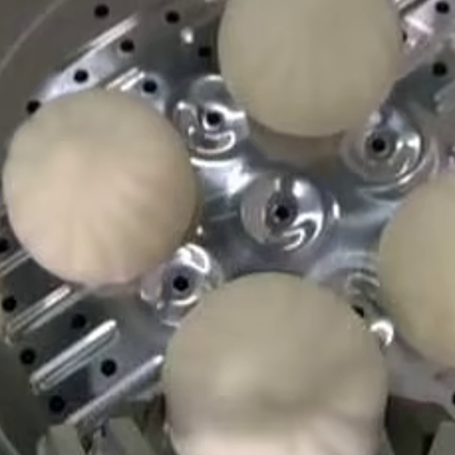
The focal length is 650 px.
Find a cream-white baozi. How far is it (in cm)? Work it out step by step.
Location: (98, 169)
Edges: (29, 119), (167, 256)
Size in the image = √((167 − 29)² + (256 − 119)²) = 194 px
Real size ≈ 7.2 cm
Depth = focal length × real size ÷ size in the image = 650 × 7.2 ÷ 194 = 24.1 cm
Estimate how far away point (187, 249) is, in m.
0.271
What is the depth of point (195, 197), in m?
0.274
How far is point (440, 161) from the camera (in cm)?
27.3
